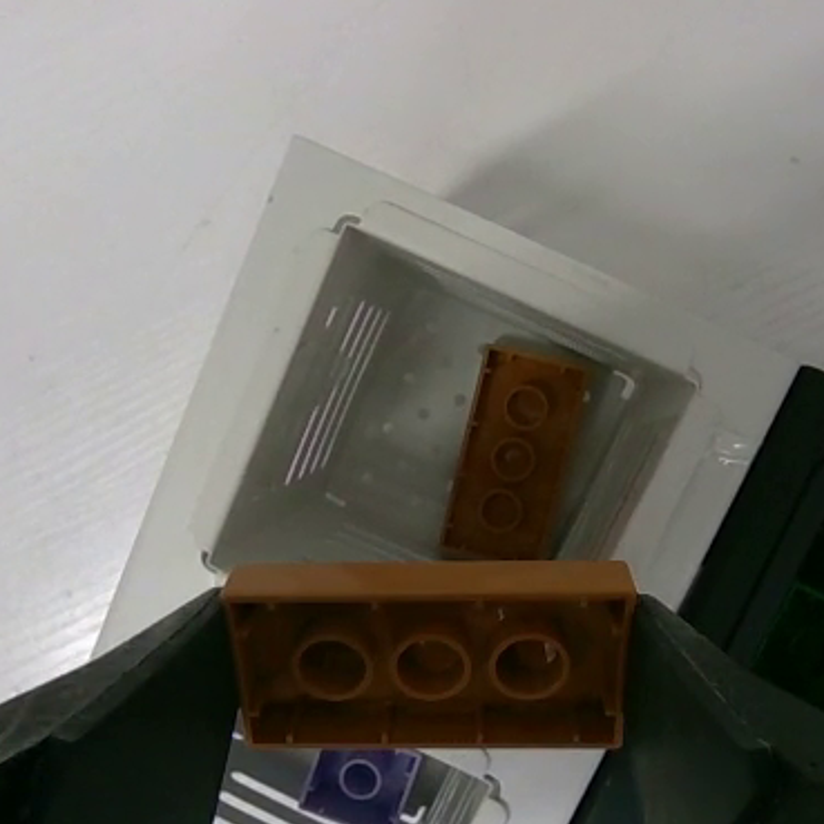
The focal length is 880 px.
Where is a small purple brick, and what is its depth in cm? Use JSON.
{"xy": [360, 780], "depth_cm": 27.5}
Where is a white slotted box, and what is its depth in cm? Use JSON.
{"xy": [266, 351], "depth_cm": 17.2}
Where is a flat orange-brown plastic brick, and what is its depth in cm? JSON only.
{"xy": [429, 653], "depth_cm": 14.1}
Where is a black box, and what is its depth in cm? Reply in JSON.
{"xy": [769, 463], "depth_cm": 16.8}
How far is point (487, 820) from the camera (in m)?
0.182
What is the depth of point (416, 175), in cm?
29.1
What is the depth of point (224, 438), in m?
0.175
